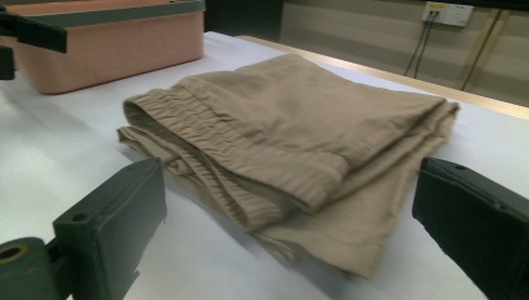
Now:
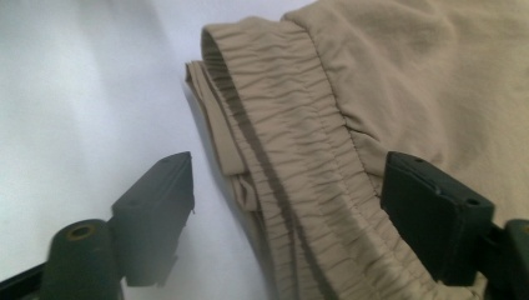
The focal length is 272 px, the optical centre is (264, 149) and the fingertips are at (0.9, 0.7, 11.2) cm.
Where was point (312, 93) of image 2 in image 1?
[197, 110]
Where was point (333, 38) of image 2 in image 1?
[198, 86]
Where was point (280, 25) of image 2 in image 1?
[167, 89]
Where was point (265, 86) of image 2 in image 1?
[168, 112]
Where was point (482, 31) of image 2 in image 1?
[283, 74]
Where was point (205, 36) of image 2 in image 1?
[126, 106]
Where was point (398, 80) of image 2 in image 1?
[249, 102]
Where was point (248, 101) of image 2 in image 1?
[161, 120]
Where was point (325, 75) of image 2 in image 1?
[200, 102]
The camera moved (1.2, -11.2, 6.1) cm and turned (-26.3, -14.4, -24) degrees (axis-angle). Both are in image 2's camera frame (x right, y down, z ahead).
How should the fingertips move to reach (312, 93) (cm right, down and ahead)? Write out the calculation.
Same point in image 1: (197, 110)
Lens distortion: small
With the camera's turn undone = (197, 110) rotated by (26.3, 14.4, 24) degrees = (315, -47)
Shift in y = -47 − 93 = -140 px
Pixels from centre = -47 − 149 = -196 px
Depth = (focal length × move down − pixels from centre × move ahead) / shift = (272 × (-11.2) − (-196) × 6.1) / (-140) = (-3046.4 − (-1195.6)) / (-140) = -1850.8 / (-140) = 13.2 cm
Right of the camera = (x − centre x) × depth / focal length = (312 − 264) × 13.2 / 272 = 2.3 cm
Down from the camera = (y − centre y) × depth / focal length = (93 − 149) × 13.2 / 272 = -2.7 cm
From the fingertips = (right, down, depth) − fingertips = (2.3, -2.7, 13.2) − (0.9, 0.7, 11.2) = (1.4, -3.4, 2.0) cm
If I closed now, would that point be between the fingertips? no
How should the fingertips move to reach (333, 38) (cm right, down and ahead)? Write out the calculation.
Same point in image 1: (198, 86)
Lens distortion: small
With the camera's turn undone = (198, 86) rotated by (26.3, 14.4, 24) degrees = (329, -81)
Shift in y = -81 − 38 = -119 px
Pixels from centre = -81 − 149 = -230 px
Depth = (focal length × move down − pixels from centre × move ahead) / shift = (272 × (-11.2) − (-230) × 6.1) / (-119) = (-3046.4 − (-1403)) / (-119) = -1643.4 / (-119) = 13.8 cm
Right of the camera = (x − centre x) × depth / focal length = (333 − 264) × 13.8 / 272 = 3.5 cm
Down from the camera = (y − centre y) × depth / focal length = (38 − 149) × 13.8 / 272 = -5.6 cm
From the fingertips = (right, down, depth) − fingertips = (3.5, -5.6, 13.8) − (0.9, 0.7, 11.2) = (2.6, -6.3, 2.6) cm
If I closed now, would that point be between the fingertips? no
